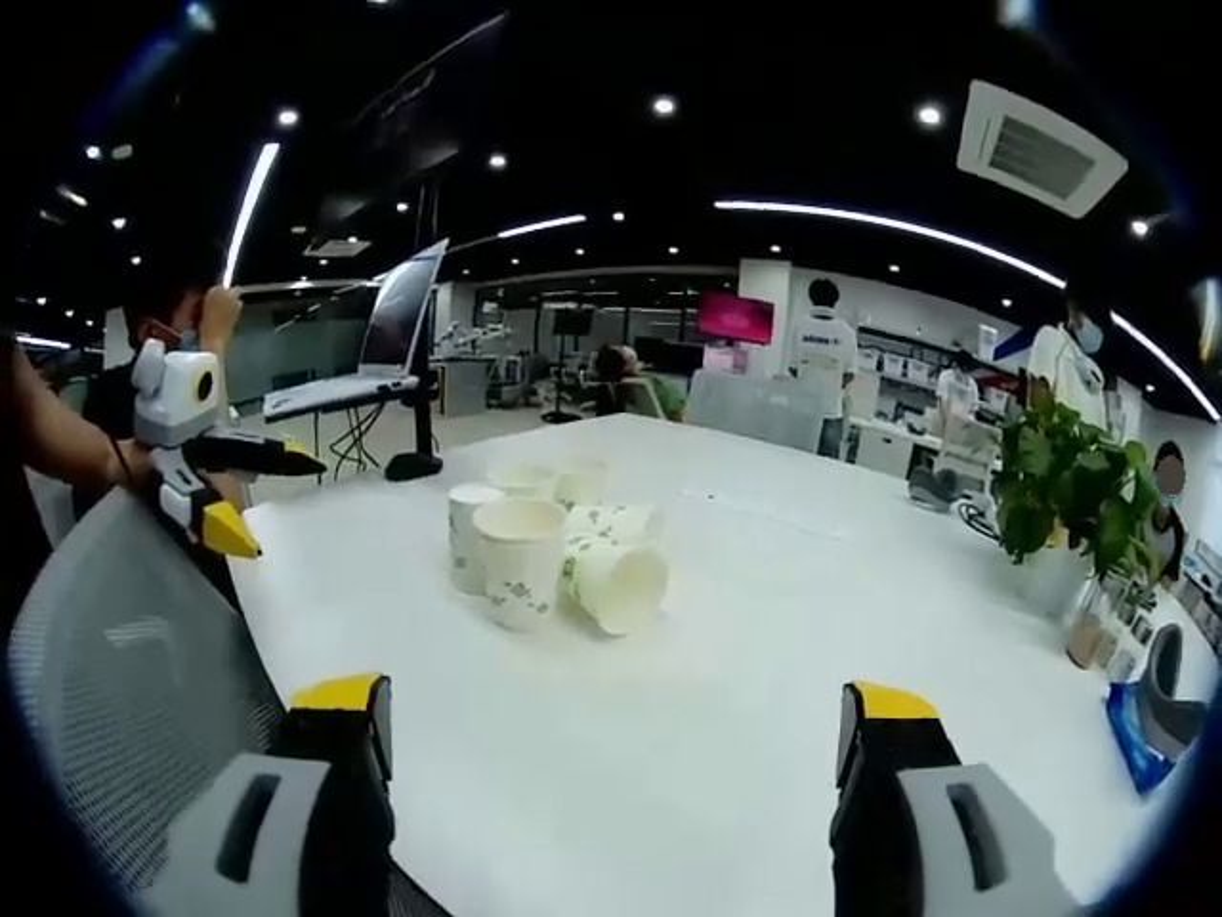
What's the white paper cup near 520,530's width (mm)?
The white paper cup near 520,530: about 56 mm.
Can you tell how far the white paper cup near 520,530 is from the camera (mm)?
I'd say 292 mm.
Estimate the physical length of the white paper cup near 520,530 from the picture. Use mm.
I'd guess 104 mm.
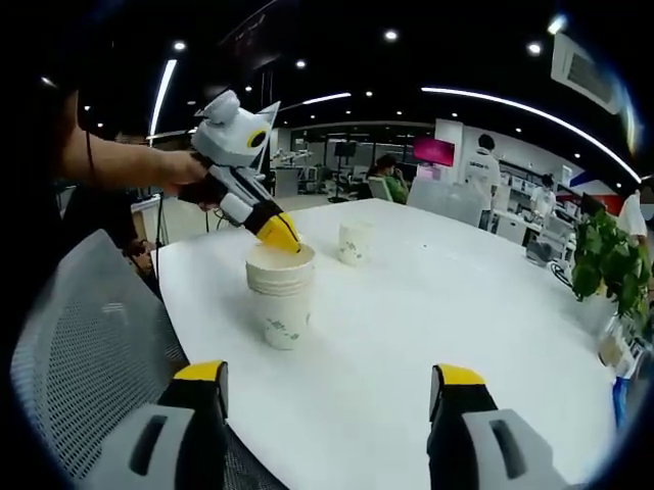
Can you tell how far the white paper cup near 280,276 is from the camera (mm)?
I'd say 191 mm.
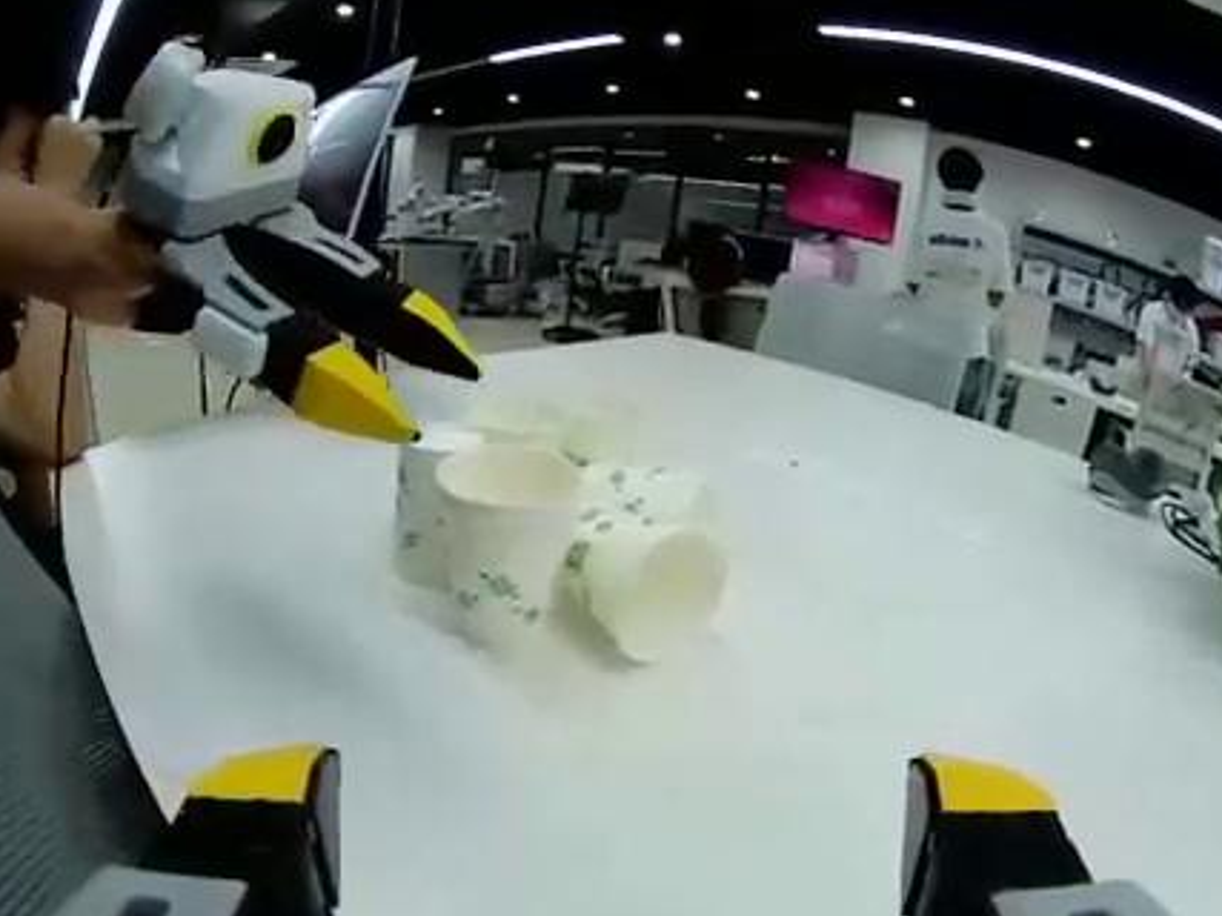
Can you tell how far the white paper cup near 651,579 is from the camera (mm)?
I'd say 298 mm.
